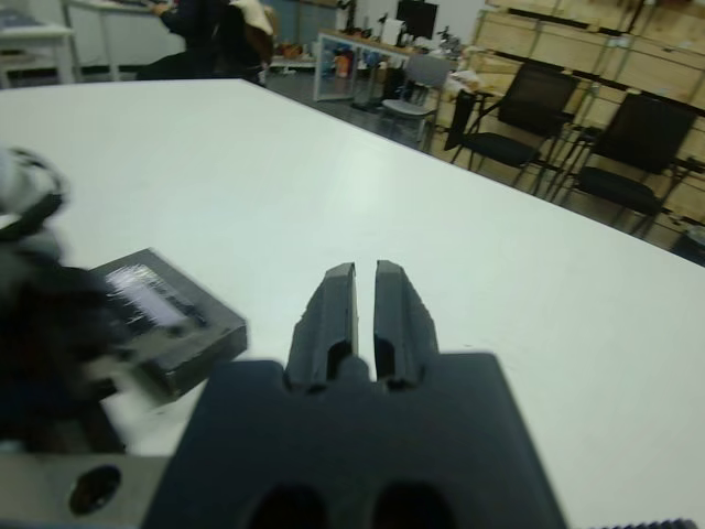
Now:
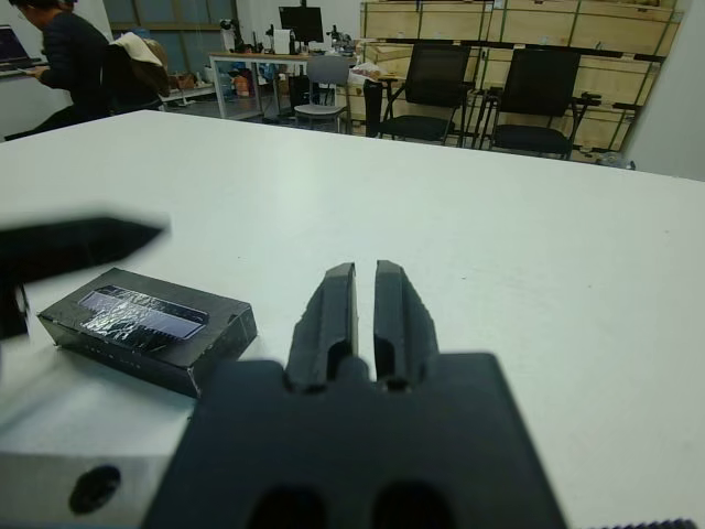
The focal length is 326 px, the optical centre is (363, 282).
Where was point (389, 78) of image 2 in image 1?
[486, 92]
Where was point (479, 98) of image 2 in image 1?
[575, 134]
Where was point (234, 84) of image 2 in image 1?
[335, 63]
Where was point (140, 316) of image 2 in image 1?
[150, 307]
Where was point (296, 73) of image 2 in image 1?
[396, 65]
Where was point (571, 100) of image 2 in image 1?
[673, 161]
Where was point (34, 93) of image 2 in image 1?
[154, 31]
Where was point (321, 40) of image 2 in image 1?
[430, 37]
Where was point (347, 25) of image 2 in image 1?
[459, 29]
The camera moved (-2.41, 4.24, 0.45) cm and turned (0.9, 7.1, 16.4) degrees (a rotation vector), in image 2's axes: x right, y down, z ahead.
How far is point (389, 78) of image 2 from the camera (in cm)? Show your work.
Same point in image 1: (486, 92)
Lens distortion: small
With the camera's turn undone = (486, 92) rotated by (-0.9, -7.1, -16.4) degrees = (386, 84)
Shift in y = 84 - 78 = 6 px, too small to triangulate
Estimated depth ≈ 294.3 cm
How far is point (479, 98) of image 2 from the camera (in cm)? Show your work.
Same point in image 1: (575, 134)
Lens distortion: small
With the camera's turn undone = (575, 134) rotated by (-0.9, -7.1, -16.4) degrees = (476, 104)
Shift in y = 104 - 98 = 6 px, too small to triangulate
Estimated depth ≈ 284.5 cm
